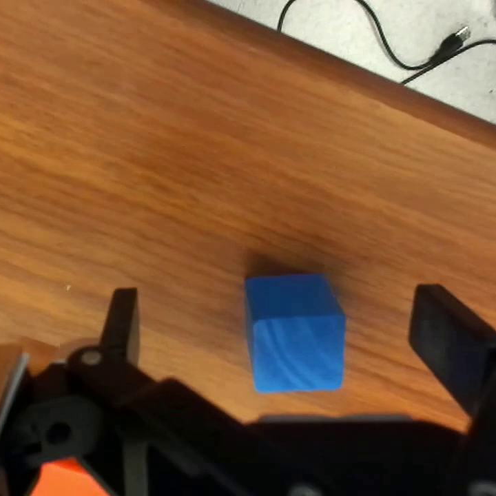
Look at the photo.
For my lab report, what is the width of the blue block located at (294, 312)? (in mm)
30 millimeters
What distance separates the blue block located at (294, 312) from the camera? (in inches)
6.2 inches
